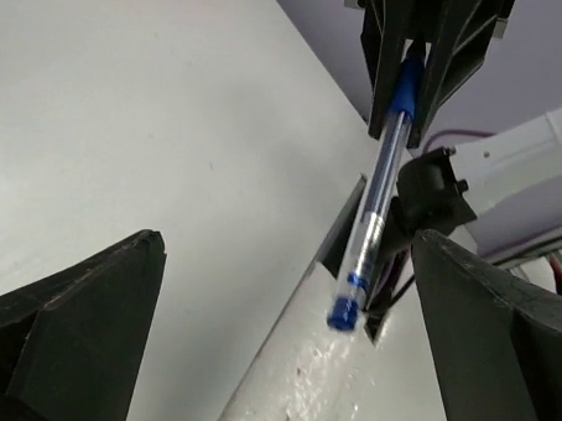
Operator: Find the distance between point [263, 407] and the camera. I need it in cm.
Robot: Point [263, 407] sits about 38.2 cm away.
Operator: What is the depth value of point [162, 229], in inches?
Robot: 15.0 in from the camera.
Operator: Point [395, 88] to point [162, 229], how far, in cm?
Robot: About 24.9 cm apart.
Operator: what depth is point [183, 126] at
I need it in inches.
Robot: The depth is 17.6 in.
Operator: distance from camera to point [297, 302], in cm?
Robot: 46.2 cm or so.
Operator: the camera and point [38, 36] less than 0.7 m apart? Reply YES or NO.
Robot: YES
